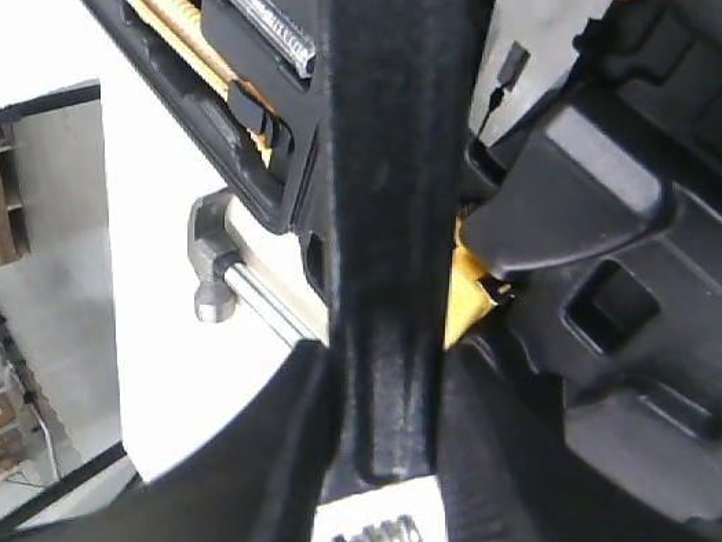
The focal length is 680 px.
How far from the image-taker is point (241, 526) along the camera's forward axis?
0.208 feet

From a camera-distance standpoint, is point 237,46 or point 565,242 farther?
point 237,46

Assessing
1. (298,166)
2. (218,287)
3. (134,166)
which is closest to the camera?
(298,166)

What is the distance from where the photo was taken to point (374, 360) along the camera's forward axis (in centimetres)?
10.8

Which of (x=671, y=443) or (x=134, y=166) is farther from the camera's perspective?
(x=134, y=166)

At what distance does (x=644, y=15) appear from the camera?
14.8 cm

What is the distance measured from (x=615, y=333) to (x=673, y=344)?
2.3cm

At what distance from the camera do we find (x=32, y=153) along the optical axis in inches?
122.56

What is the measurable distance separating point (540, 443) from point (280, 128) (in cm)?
19.3

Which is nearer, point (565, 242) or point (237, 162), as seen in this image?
point (565, 242)

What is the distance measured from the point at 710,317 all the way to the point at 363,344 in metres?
0.090

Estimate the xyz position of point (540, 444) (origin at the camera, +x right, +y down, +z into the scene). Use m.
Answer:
(0.022, 0.021, 0.085)

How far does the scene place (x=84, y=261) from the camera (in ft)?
10.151

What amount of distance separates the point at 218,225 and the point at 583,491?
0.302 m

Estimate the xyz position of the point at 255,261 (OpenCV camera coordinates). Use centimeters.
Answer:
(-5.4, -0.5, 35.2)

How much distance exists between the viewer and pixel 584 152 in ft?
0.493

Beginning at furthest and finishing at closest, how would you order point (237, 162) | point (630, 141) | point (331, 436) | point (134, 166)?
point (134, 166), point (237, 162), point (630, 141), point (331, 436)

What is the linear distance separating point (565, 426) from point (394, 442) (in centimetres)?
9.1

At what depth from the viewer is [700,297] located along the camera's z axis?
0.152m

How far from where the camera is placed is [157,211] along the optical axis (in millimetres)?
434

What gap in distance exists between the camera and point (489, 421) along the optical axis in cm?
9.0

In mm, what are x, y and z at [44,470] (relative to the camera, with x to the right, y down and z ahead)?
(-2122, 1333, 4744)

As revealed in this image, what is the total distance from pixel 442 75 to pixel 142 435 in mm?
679
